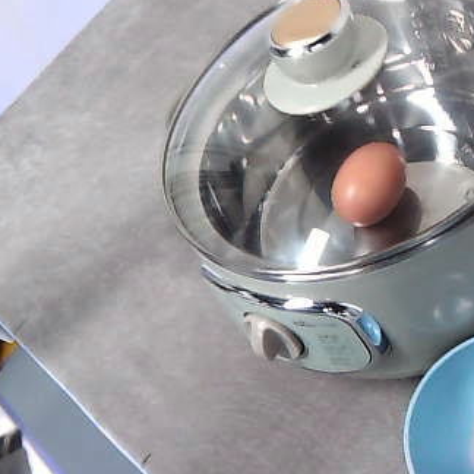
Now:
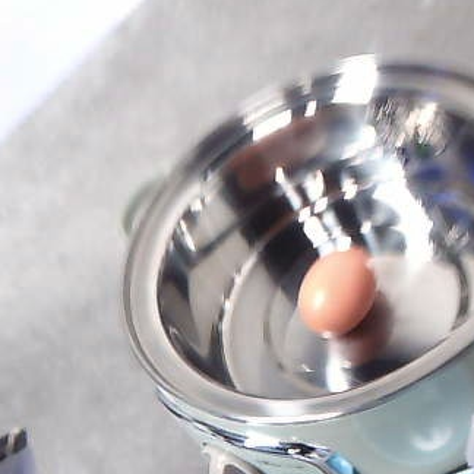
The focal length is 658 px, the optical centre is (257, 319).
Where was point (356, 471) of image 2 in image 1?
[383, 332]
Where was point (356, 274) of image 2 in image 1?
[386, 168]
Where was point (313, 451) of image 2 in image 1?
[345, 310]
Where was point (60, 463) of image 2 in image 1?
[107, 359]
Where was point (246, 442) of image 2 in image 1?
[284, 305]
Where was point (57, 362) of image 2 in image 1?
[102, 272]
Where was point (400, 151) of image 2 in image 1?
[433, 55]
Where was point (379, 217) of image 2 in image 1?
[412, 119]
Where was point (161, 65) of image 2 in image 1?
out of view
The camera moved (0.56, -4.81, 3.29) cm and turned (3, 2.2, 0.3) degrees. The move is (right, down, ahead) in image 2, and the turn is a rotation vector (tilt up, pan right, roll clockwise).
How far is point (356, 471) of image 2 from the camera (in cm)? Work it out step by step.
In image 1: (383, 332)
Lens distortion: small
Without the rotation = (383, 332) rotated by (-3, -2.2, -0.3) degrees = (357, 366)
Parallax in y = 366 − 471 = -105 px
Pixels from centre = 366 − 319 = 47 px
Depth = (focal length × move down − pixels from centre × move ahead) ÷ parallax = (658 × (-4.81) − 47 × 3.29) ÷ (-105) = (-3164.98 − 154.63) ÷ (-105) = -3319.61 ÷ (-105) = 31.6 cm
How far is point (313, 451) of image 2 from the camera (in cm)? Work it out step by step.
In image 1: (345, 310)
Lens distortion: small
Without the rotation = (345, 310) rotated by (-3, -2.2, -0.3) degrees = (319, 344)
Parallax in y = 344 − 451 = -107 px
Pixels from centre = 344 − 319 = 25 px
Depth = (focal length × move down − pixels from centre × move ahead) ÷ parallax = (658 × (-4.81) − 25 × 3.29) ÷ (-107) = (-3164.98 − 82.25) ÷ (-107) = -3247.23 ÷ (-107) = 30.3 cm
